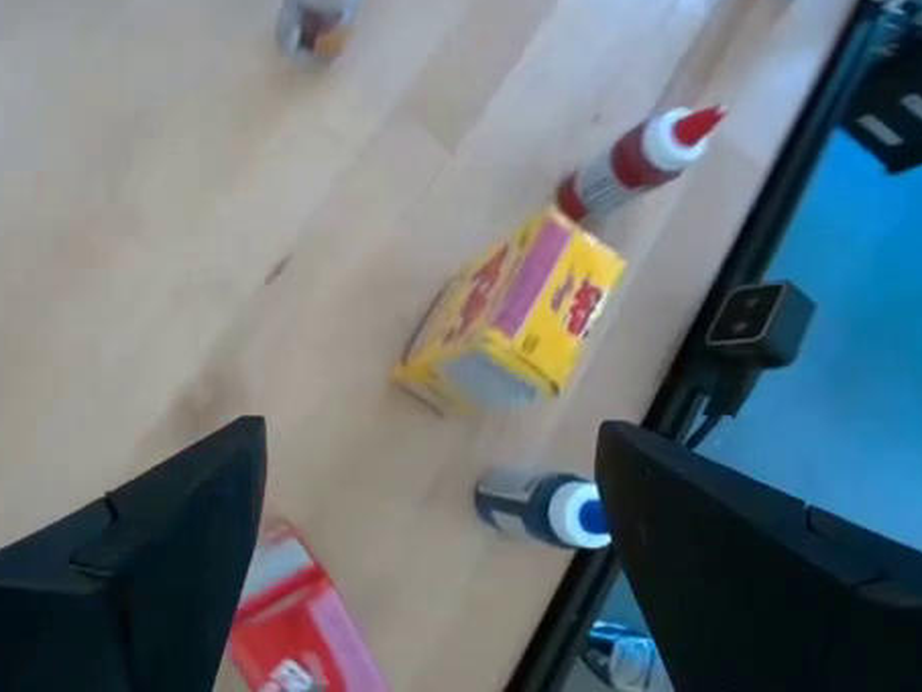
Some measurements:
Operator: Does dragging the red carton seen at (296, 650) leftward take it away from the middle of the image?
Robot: yes
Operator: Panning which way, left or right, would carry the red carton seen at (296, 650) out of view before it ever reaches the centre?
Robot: right
